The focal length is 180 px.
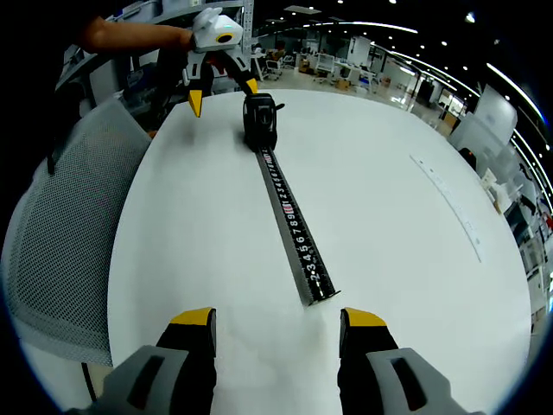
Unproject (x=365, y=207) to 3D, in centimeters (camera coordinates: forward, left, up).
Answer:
(22.5, -11.4, 1.7)

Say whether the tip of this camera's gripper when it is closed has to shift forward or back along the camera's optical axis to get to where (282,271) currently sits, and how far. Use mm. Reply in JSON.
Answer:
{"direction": "forward", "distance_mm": 44}

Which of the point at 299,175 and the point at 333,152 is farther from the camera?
the point at 333,152

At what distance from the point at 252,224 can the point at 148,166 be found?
0.764ft

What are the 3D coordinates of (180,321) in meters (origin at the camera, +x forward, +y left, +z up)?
(0.079, 0.054, -0.055)

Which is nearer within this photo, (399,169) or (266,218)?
(266,218)

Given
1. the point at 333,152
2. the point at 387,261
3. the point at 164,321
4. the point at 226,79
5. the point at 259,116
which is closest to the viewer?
the point at 164,321

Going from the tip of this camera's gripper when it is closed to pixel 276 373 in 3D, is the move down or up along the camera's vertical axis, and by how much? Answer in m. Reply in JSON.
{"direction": "down", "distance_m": 0.066}

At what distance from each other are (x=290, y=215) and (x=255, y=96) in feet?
0.64

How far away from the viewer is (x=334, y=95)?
55.0cm

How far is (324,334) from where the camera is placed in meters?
0.14

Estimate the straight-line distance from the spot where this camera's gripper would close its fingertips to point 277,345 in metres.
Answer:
0.04

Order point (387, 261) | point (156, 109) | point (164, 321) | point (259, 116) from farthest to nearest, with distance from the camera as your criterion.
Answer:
point (156, 109) > point (259, 116) > point (387, 261) > point (164, 321)

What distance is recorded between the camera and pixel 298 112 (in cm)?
39.0

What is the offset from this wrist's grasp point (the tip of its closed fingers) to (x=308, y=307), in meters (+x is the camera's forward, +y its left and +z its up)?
(0.026, -0.022, -0.016)

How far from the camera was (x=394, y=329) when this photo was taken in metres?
0.14

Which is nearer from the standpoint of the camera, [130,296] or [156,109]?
[130,296]

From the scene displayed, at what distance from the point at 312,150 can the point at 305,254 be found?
0.20 meters

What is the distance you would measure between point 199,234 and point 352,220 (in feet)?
0.59

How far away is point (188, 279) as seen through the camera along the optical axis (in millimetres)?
155

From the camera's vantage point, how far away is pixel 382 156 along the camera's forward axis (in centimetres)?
31.2

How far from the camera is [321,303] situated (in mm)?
154

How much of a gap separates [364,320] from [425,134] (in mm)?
795

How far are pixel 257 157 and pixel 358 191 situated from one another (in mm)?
156

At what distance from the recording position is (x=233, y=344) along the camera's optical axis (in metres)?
0.13

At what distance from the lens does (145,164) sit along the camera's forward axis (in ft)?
0.84

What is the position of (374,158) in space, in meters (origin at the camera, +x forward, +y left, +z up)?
(0.302, -0.182, 0.119)
